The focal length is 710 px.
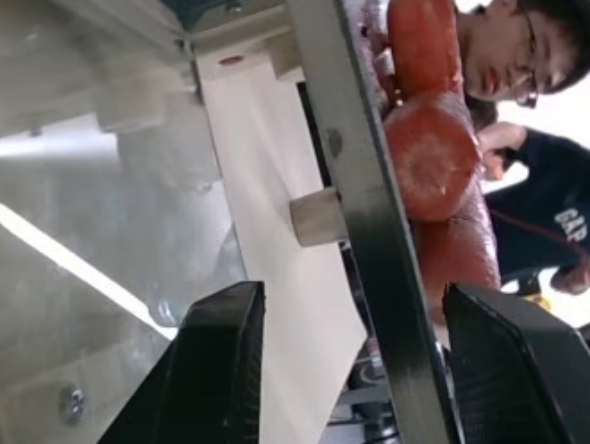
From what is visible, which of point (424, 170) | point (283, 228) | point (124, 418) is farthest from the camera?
point (283, 228)

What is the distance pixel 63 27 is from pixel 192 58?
0.11 meters

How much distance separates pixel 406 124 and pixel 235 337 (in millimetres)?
68

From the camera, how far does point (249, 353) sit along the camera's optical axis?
3.14 inches

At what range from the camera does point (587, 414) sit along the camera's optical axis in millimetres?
63

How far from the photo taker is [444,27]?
0.496ft

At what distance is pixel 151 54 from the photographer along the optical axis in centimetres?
32.9

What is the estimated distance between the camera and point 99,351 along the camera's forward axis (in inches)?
9.13

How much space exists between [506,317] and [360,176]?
2.2 cm

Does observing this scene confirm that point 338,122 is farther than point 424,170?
No

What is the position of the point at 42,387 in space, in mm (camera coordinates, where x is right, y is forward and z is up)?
(-73, 201, -48)

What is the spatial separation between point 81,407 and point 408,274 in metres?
0.17

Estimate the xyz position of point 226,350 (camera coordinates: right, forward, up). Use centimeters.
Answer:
(-0.7, 7.5, -1.4)

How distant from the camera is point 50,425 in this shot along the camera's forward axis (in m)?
0.20

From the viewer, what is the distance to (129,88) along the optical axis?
0.989ft

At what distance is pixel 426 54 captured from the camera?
0.493 ft

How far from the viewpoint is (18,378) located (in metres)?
0.19

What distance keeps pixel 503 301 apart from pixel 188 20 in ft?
1.00

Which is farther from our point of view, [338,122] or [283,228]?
[283,228]

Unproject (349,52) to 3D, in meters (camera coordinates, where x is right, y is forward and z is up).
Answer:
(0.006, 0.073, 0.017)

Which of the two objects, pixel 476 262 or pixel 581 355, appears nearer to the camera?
pixel 581 355

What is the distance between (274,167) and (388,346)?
454 millimetres

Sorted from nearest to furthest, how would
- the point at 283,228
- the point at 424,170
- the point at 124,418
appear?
the point at 124,418
the point at 424,170
the point at 283,228
